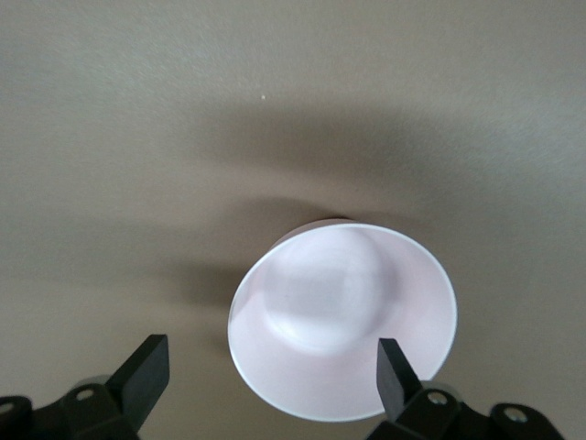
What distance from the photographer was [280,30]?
7.06 inches

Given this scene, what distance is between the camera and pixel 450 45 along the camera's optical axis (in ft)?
0.609

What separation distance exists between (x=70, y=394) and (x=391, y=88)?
0.630 ft

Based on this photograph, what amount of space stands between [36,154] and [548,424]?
0.247 meters

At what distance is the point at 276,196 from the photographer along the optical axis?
0.673 ft

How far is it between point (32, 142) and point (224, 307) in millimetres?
141

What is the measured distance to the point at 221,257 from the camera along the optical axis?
21.5 cm

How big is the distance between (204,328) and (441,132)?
187mm

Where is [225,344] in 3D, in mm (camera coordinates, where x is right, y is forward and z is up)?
(-46, 234, -79)

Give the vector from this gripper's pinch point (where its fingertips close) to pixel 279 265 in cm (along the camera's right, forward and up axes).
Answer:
(0.1, 4.8, 3.8)

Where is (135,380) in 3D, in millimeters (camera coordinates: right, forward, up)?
(-55, 121, -54)

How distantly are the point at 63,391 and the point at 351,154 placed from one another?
24.5 centimetres

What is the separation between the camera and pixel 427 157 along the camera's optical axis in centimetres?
20.3

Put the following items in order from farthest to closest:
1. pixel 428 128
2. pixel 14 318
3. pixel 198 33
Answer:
pixel 14 318 → pixel 428 128 → pixel 198 33

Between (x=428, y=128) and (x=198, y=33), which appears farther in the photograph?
(x=428, y=128)

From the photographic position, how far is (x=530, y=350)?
0.248 metres

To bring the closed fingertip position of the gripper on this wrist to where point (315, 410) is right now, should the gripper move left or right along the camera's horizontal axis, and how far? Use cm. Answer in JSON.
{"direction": "right", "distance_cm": 2.2}

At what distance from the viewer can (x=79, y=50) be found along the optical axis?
6.97 inches

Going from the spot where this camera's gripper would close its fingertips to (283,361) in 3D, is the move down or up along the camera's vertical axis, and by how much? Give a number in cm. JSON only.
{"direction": "down", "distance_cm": 2.1}

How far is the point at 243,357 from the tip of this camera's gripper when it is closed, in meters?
0.032

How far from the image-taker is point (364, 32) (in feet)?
0.596

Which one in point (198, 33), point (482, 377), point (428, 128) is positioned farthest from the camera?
point (482, 377)

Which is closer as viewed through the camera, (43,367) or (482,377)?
(43,367)

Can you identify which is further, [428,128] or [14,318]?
[14,318]

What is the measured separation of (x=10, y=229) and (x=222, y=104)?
0.467 ft

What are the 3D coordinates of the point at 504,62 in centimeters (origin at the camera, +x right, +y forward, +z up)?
(11.3, 19.0, 8.7)

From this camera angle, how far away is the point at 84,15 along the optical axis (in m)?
0.173
